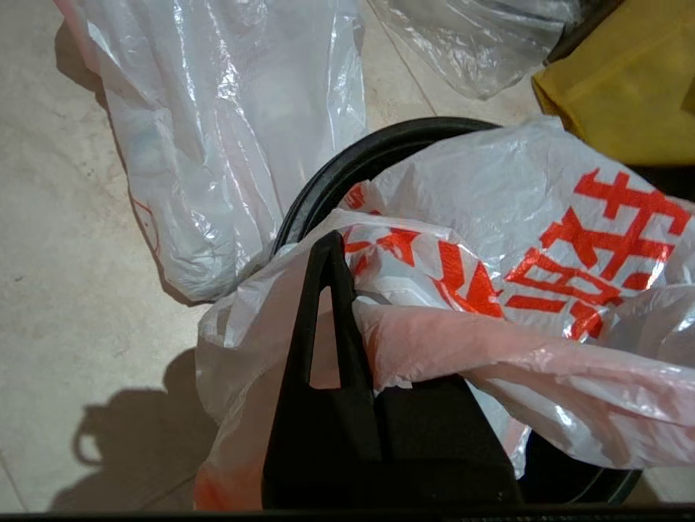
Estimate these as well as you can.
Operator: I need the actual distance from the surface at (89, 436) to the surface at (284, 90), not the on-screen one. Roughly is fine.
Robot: around 38 centimetres
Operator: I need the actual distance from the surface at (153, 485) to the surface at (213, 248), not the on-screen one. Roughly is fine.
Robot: around 24 centimetres
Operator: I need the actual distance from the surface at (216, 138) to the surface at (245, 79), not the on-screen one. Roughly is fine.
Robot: around 8 centimetres
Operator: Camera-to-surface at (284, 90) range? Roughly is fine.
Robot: around 45 centimetres
